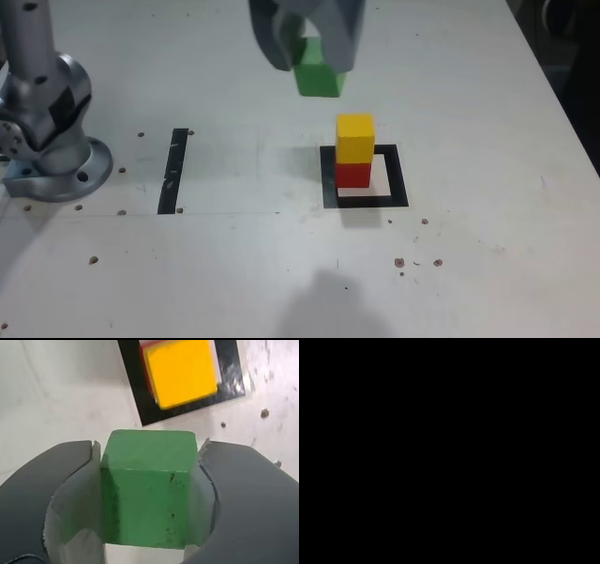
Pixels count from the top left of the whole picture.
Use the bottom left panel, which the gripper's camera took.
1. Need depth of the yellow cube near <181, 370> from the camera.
0.263 m
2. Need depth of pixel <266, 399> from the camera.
0.342 m
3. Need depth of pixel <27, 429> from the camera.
0.327 m
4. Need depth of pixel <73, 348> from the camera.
0.308 m
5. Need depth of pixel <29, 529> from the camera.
0.076 m
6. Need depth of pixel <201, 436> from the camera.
0.347 m
